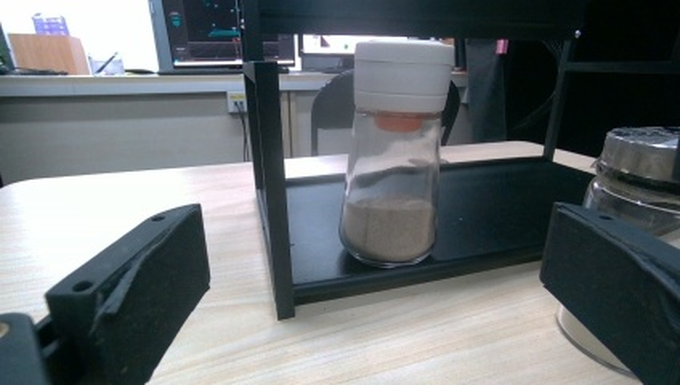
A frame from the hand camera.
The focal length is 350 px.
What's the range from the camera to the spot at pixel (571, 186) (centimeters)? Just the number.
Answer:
41.7
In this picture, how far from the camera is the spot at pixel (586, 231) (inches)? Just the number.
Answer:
3.1
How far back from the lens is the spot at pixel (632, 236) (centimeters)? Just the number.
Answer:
7.3
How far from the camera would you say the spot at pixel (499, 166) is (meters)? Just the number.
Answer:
0.493
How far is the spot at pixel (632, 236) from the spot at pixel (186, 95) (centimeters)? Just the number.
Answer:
164.3
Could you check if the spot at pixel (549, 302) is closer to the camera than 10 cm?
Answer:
No.
